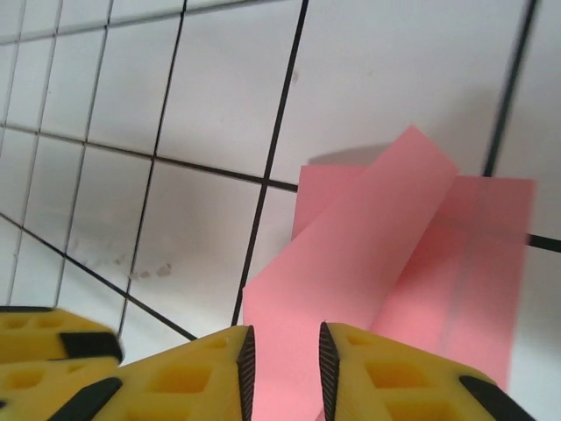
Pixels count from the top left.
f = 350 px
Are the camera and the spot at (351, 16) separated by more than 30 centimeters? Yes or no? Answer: No
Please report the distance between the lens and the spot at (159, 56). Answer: 24.5 centimeters
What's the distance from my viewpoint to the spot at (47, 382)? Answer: 11.0 centimeters
